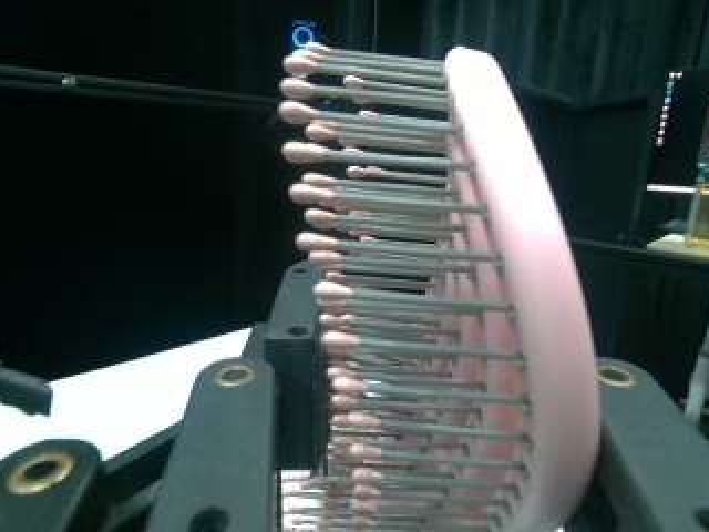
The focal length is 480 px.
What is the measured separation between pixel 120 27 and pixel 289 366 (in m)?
1.22

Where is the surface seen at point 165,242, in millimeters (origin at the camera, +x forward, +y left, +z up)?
(1262, 498, 61)

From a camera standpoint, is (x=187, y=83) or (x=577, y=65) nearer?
(x=187, y=83)

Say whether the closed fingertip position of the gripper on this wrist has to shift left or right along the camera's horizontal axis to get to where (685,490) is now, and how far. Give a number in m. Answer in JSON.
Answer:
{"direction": "right", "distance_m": 0.026}

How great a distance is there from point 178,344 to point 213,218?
372mm

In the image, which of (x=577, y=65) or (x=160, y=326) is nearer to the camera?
(x=160, y=326)

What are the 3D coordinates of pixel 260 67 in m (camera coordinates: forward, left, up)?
(1.308, 0.257, 0.541)

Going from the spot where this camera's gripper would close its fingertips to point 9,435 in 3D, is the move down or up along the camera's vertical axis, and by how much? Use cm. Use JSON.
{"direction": "down", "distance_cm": 14.3}

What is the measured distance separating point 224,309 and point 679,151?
1388mm

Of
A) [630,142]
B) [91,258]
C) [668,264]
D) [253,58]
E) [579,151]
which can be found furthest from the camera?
[579,151]

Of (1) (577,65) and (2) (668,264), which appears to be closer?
(2) (668,264)

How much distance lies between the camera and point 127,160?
1.14 metres

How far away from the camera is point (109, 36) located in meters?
1.04

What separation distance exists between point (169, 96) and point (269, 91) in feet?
1.03

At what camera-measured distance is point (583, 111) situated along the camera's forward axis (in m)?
1.65

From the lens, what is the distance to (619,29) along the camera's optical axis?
70.57 inches

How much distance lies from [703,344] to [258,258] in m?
1.34

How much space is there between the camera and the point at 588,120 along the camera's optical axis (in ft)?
5.37

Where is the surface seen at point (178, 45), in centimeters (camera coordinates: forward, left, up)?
(114.2, 42.1, 52.6)

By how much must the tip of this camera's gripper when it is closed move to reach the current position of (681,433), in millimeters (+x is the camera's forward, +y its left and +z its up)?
(-54, -31, -14)

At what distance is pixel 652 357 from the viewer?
152.2 cm

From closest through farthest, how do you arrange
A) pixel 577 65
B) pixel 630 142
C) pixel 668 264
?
pixel 668 264, pixel 630 142, pixel 577 65

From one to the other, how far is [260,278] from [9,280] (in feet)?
2.14

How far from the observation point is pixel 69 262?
3.612 ft

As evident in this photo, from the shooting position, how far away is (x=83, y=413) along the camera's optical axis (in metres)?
0.46

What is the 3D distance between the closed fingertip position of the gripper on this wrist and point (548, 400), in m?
0.06

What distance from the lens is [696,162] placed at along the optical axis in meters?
1.34
